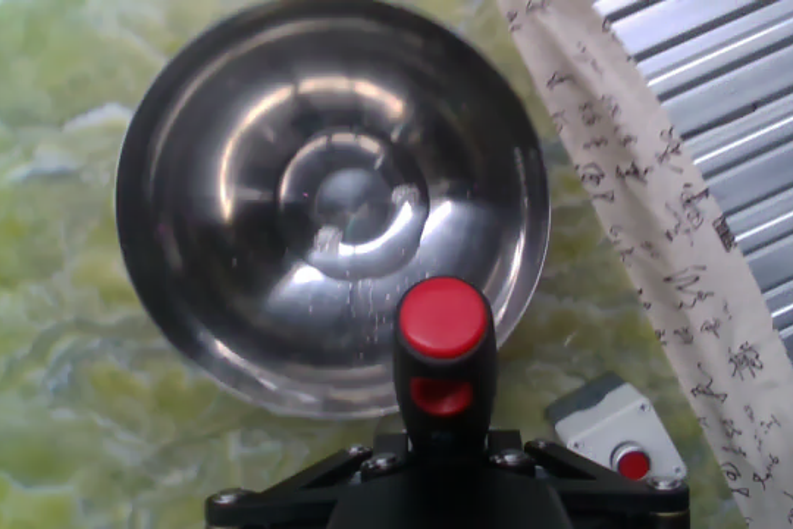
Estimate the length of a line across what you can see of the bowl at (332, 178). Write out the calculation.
Real span ≈ 27.8 cm
Opposite edges: (151, 315), (509, 87)
Apparent span = √((509 − 151)² + (315 − 87)²) = 424 px
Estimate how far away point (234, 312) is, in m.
0.484
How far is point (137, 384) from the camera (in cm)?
55.7
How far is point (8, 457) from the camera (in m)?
0.551
